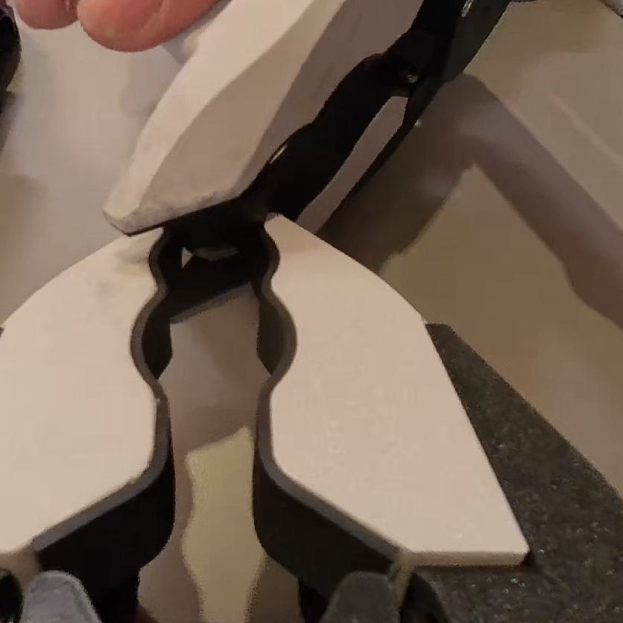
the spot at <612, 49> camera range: 28 centimeters.
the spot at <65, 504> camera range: 7 centimeters.
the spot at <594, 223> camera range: 24 centimeters.
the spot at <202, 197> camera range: 10 centimeters.
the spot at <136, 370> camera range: 8 centimeters.
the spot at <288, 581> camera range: 17 centimeters.
